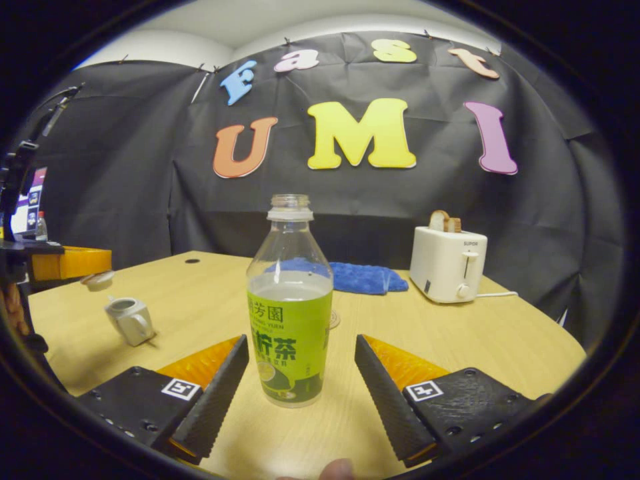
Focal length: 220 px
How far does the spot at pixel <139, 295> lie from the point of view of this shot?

I'd estimate 14.1 inches.

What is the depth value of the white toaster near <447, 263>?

The white toaster near <447, 263> sits about 14.4 inches away.

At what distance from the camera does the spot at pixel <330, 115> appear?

26.5 inches, roughly.

